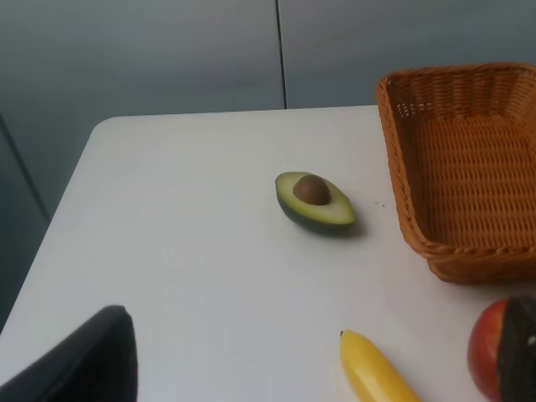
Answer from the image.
The horizontal offset in the image from the tool tip to the halved avocado at <333, 218> is 0.031 meters right.
The halved avocado at <333, 218> has a depth from the camera of 0.547 meters.
According to the wrist camera, the banana at <375, 381> sits relative to the claw's center line at 0.219 meters down.
To center on the banana at <375, 381>, the arm must translate right.
Moving straight along its axis, the tool tip reaches the level of the banana at <375, 381> after 0.220 meters.
